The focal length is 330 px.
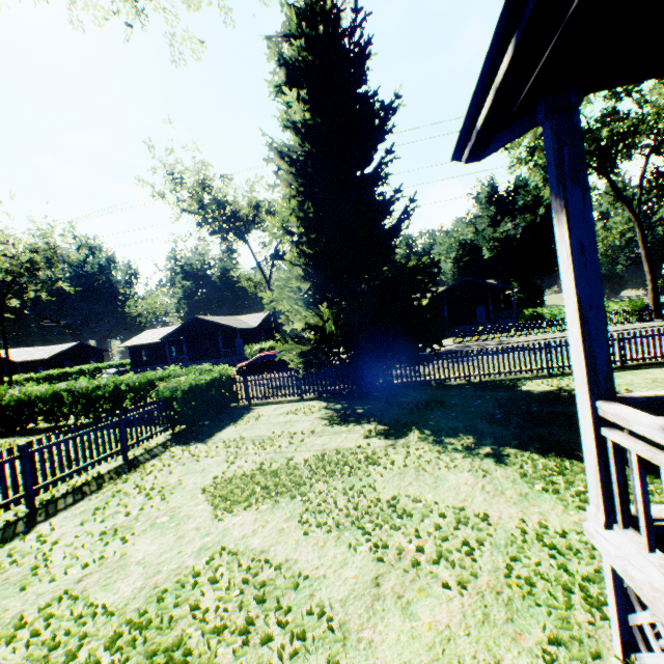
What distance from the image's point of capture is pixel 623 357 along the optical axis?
12.5 m

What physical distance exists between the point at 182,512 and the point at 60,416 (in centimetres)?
1497

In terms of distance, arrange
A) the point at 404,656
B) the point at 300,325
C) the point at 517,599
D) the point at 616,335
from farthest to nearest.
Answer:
1. the point at 616,335
2. the point at 300,325
3. the point at 517,599
4. the point at 404,656

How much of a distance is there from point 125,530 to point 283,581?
11.1ft

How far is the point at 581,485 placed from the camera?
5.11m

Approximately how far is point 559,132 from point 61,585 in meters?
7.50

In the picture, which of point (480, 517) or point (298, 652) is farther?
point (480, 517)

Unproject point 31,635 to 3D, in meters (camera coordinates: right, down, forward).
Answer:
(-3.28, 3.31, 3.62)

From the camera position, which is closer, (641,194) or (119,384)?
(119,384)

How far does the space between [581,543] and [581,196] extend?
3922 millimetres

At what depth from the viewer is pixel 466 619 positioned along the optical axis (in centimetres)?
314

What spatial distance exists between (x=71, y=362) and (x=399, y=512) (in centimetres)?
7179

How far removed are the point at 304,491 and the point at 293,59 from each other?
14.3m

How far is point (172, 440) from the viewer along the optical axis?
1065cm

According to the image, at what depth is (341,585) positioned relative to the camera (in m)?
3.77

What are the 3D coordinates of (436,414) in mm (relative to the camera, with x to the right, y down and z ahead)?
(3052, 2415, 9719)

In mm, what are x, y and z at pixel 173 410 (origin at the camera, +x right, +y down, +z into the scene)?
(-5399, 2673, 11328)

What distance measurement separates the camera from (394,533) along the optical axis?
455 cm

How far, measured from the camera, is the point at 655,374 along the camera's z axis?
35.7 ft

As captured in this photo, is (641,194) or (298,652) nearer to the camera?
(298,652)

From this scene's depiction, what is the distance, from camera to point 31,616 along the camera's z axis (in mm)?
3936

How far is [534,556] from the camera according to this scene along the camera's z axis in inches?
150

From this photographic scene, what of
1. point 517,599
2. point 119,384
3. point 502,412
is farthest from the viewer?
point 119,384
